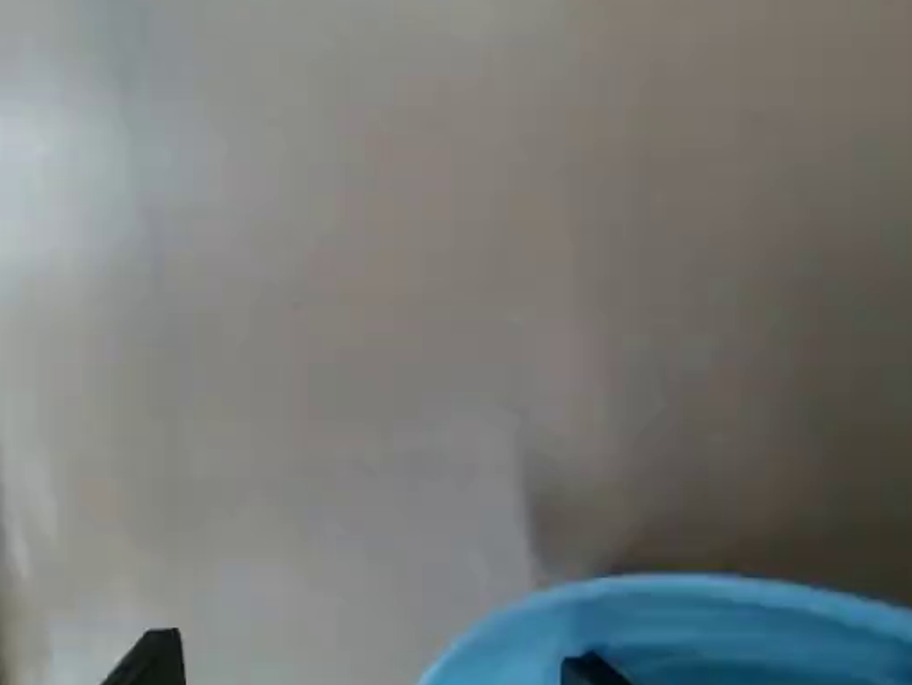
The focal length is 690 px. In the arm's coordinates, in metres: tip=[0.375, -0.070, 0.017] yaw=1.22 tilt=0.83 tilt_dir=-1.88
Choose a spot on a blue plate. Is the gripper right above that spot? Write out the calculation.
Blue plate: pixel (828, 678)
Going straight down, the gripper lands at: (461, 605)
Offset right in the image ≈ 0.083 m
Offset up in the image ≈ 0.017 m, ignoring height (the point only appears below the landing spot because of the viewpoint)
Image right, in the arm's axes = (cos(yaw), sin(yaw)) = (cos(1.22), sin(1.22)) = (0.344, 0.939)
Image up, in the arm's axes = (-sin(yaw), cos(yaw)) = (-0.939, 0.344)
Move = offset right · image right + offset up · image up = 0.083 · (0.344, 0.939) + 0.017 · (-0.939, 0.344) = (0.013, 0.084) m
Goal = tip + move = (0.375, -0.070) + (0.013, 0.084) = (0.388, 0.014) m
Length of the move = √(0.013² + 0.084²) = 0.085 m
Lined up (within 0.02 m)? 0.085 ≥ 0.02, so no
